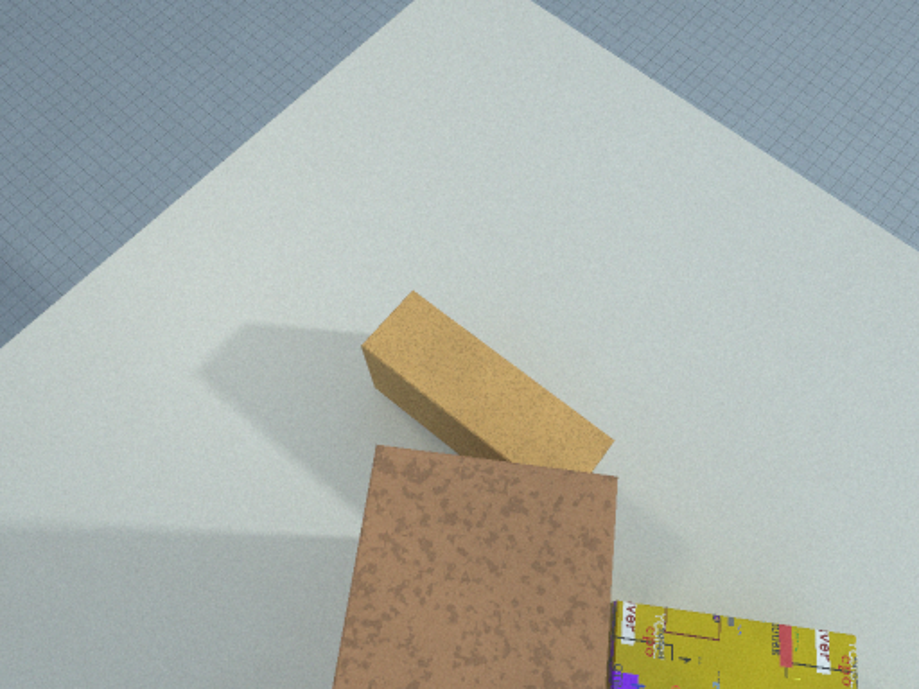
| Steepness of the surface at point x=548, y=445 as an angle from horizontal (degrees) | 0 deg |
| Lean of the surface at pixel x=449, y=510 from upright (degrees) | 90 deg |
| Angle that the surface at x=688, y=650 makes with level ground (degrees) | 0 deg |
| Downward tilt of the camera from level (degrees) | 68 deg |
